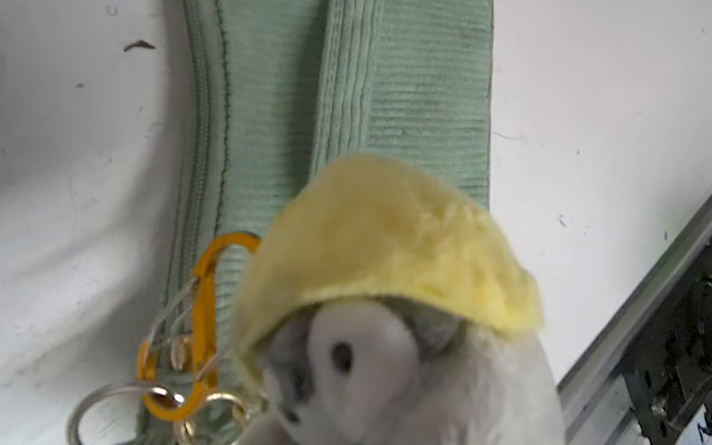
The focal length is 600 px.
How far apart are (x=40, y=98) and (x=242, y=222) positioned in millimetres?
74

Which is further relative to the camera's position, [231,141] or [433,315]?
[231,141]

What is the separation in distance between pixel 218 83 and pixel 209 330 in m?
0.080

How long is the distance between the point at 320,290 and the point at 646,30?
1.343 feet

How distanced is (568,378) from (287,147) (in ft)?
0.735

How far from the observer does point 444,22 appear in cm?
26.3

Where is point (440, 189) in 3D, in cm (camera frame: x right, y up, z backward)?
(1.4, 0.5, -9.7)

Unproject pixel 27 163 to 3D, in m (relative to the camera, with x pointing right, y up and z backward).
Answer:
(-0.101, 0.019, -0.201)

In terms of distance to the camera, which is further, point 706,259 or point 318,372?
point 706,259

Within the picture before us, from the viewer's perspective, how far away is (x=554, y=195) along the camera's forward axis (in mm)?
349

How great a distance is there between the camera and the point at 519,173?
331 mm

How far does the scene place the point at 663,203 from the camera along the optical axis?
1.371 ft

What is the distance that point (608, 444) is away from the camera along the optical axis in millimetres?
372

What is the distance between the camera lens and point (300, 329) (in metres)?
0.095

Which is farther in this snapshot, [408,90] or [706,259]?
[706,259]

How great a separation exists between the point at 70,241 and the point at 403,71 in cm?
13.7

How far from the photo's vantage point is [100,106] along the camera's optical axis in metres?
0.211

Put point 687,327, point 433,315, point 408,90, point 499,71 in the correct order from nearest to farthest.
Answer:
1. point 433,315
2. point 408,90
3. point 499,71
4. point 687,327

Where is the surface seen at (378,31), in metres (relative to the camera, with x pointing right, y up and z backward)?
(0.010, 0.074, -0.242)

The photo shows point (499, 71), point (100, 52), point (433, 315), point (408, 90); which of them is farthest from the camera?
point (499, 71)

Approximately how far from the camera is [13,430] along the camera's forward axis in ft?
0.672

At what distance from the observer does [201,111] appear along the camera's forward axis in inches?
8.77

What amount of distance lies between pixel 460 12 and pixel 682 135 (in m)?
0.263
